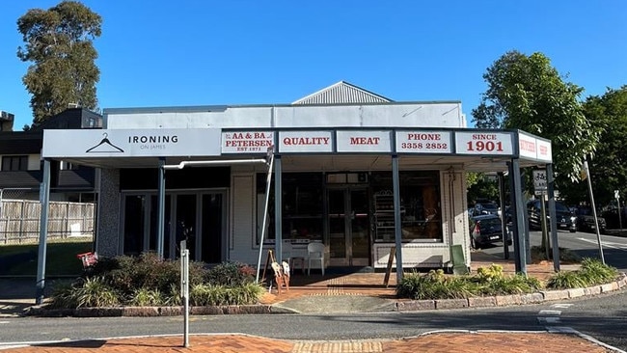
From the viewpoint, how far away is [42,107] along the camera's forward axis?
4281 cm

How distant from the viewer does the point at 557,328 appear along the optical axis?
761 cm

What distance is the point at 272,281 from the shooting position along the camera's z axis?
12.8 metres

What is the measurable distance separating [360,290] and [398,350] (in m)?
5.28

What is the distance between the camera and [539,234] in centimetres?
2902

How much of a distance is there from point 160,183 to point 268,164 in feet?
8.52

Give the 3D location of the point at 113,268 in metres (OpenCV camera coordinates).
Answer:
(-4.34, 2.00, 11.05)

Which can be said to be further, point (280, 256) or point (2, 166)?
point (2, 166)

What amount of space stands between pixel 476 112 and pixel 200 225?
43.2 m

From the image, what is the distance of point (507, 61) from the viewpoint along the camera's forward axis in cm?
4803

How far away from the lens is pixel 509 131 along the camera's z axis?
11.9 m

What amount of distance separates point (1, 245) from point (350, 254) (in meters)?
16.7

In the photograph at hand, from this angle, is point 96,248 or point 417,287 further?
point 96,248

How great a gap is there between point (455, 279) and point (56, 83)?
1587 inches

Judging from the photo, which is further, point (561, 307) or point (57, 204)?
point (57, 204)

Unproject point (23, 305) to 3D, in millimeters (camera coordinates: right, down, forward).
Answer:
(-6390, 2839, 11250)

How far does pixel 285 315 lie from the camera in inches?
373

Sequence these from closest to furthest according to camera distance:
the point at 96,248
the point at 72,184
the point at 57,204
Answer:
the point at 96,248, the point at 57,204, the point at 72,184

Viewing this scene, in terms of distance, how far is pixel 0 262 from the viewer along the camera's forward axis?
1691 centimetres

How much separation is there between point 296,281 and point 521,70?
35.9 ft

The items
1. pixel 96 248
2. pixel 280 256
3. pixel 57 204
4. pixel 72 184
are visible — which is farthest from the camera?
pixel 72 184

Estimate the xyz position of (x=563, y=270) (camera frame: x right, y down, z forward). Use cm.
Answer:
(659, 248, 1344)

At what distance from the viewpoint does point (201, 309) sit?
9.95 m
